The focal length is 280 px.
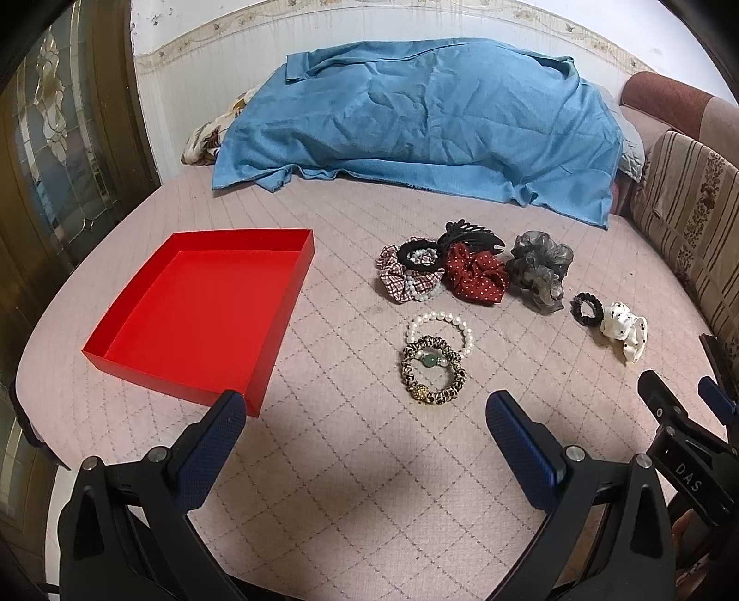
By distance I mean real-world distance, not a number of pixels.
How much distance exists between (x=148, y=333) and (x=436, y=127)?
1.996ft

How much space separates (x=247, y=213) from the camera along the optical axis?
46.4cm

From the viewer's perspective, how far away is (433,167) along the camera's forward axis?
0.53 m

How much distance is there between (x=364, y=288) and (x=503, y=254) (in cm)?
21.6

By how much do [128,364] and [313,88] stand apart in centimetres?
74.1

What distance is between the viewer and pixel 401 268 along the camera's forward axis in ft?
0.99

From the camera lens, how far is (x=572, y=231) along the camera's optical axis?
1.425 feet

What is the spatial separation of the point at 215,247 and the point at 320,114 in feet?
1.27

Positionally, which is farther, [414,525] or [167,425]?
[167,425]

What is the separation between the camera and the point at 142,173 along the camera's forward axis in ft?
2.65

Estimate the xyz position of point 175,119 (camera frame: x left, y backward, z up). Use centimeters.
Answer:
(80.7, -78.6, 80.5)

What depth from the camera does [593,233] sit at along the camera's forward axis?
436 millimetres

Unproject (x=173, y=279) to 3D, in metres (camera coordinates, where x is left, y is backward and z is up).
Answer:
(0.270, -0.328, 0.043)

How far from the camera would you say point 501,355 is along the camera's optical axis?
257 mm

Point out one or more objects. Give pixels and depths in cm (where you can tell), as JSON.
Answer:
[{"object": "wooden door", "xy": [60, 138]}, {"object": "white pearl bracelet", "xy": [440, 316]}, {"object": "blue cloth", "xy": [415, 120], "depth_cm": 48.4}, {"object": "leopard-print scrunchie", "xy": [431, 370], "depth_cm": 24.6}, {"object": "empty red tray", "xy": [138, 342], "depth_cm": 25.1}, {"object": "grey sheer scrunchie", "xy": [538, 268], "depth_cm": 27.1}]

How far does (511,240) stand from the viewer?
40.0 centimetres

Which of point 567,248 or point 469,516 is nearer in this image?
point 469,516

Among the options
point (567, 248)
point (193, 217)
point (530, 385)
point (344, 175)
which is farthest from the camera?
point (344, 175)
